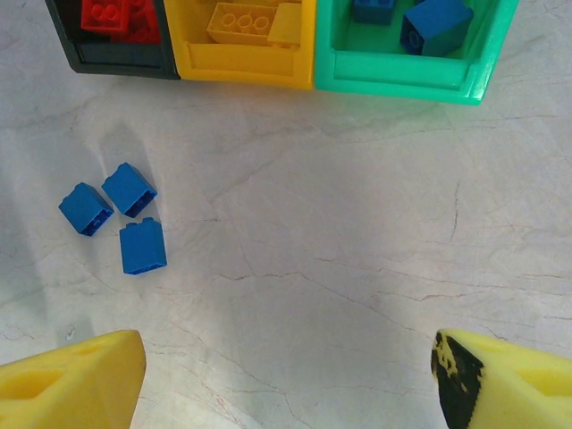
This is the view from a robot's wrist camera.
Relative to the black bin @ (107, 62), is the gripper on the left side?
No

quick check: gripper to the left of the green bin @ (402, 82)?
Yes

Quick check: is the yellow bin @ (240, 67) to the left of the end effector?
Yes

